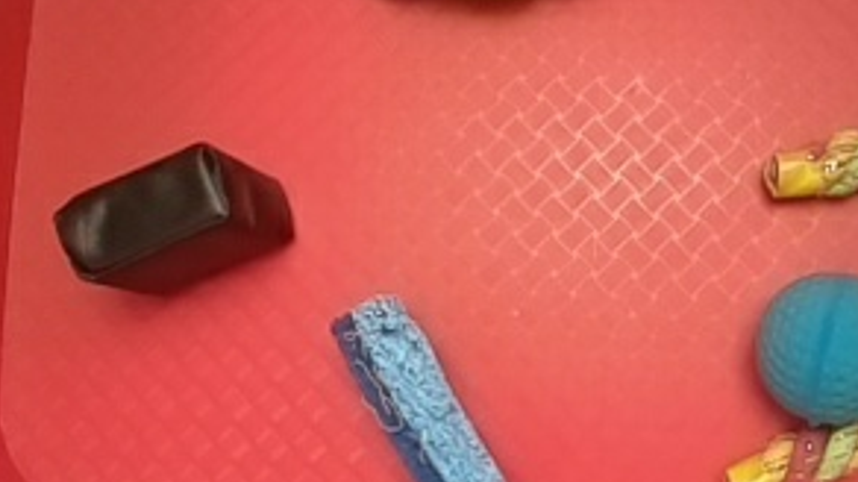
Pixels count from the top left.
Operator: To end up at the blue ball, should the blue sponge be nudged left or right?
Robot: Right
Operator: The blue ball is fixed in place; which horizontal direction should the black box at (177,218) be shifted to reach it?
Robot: Right
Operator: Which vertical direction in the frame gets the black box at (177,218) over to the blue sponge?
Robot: Down
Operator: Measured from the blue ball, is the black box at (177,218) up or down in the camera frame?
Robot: Up
